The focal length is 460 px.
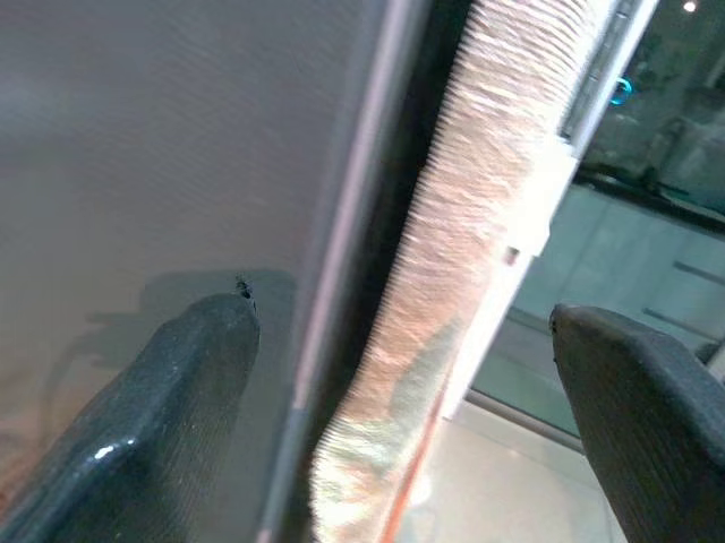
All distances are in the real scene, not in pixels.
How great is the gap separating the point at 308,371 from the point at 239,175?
0.204ft

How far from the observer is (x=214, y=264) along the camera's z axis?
0.458 feet

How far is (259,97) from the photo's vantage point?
0.373ft

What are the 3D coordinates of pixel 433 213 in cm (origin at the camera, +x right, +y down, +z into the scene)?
(1.6, -1.5, 11.3)

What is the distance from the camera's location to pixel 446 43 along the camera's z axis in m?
0.098

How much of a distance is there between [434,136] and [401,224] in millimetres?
24

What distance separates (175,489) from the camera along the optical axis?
0.209ft

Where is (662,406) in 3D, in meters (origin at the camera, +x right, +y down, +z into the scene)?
(0.041, 0.019, 0.065)

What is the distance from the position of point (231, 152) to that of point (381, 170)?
42mm

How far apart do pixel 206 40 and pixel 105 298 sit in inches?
3.97

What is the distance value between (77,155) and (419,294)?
11.5cm

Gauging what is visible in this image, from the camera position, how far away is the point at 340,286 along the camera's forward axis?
0.420 ft

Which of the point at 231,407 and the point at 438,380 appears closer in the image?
the point at 231,407

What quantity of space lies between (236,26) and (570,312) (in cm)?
10.1

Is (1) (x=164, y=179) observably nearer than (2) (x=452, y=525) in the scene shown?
Yes

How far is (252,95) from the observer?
114mm

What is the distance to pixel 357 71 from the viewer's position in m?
0.104

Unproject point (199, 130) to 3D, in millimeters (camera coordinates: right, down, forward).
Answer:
(-46, -39, 123)

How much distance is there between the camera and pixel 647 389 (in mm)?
68

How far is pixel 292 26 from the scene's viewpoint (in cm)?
10.5

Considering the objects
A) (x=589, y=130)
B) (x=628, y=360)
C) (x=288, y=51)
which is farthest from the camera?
(x=589, y=130)

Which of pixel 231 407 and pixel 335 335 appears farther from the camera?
pixel 335 335

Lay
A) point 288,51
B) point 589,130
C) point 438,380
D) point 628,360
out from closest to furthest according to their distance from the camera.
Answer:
point 628,360, point 288,51, point 438,380, point 589,130
